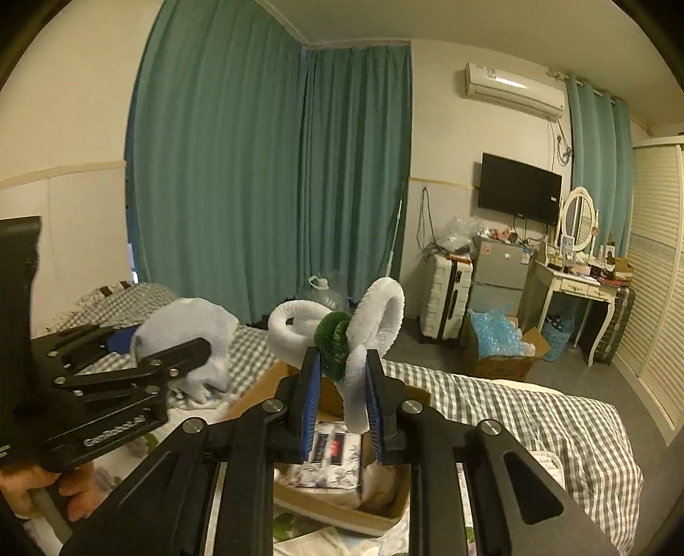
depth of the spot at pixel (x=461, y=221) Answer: 177 cm
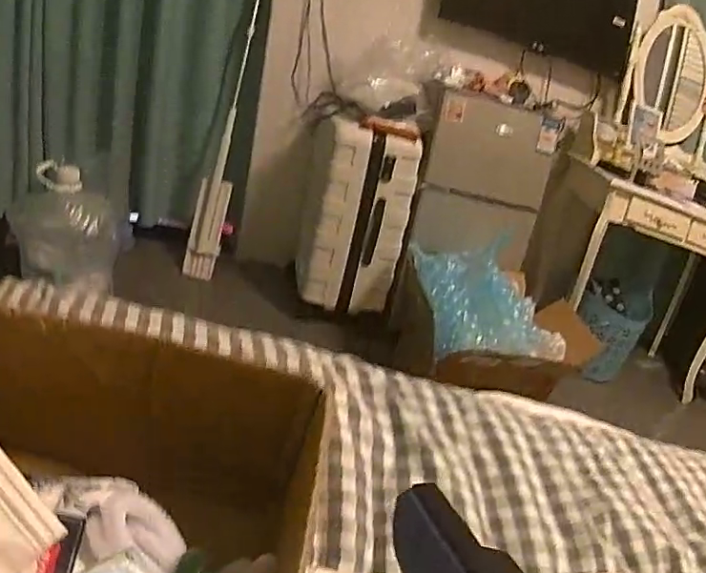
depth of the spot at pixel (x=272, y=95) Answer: 196 cm
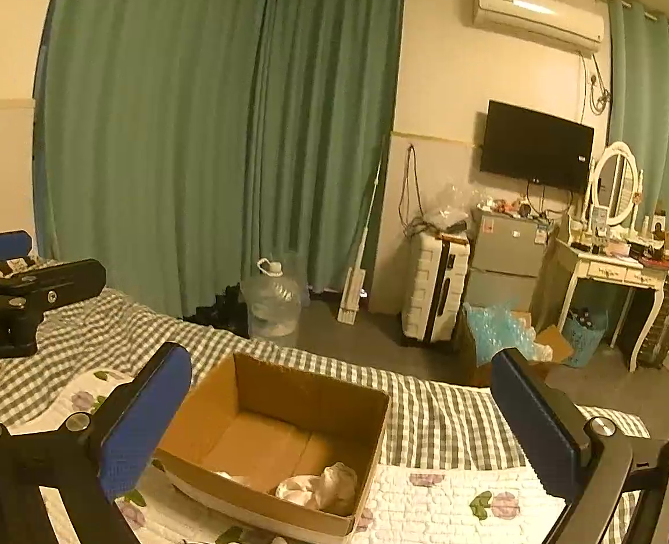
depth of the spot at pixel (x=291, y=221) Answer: 235 cm
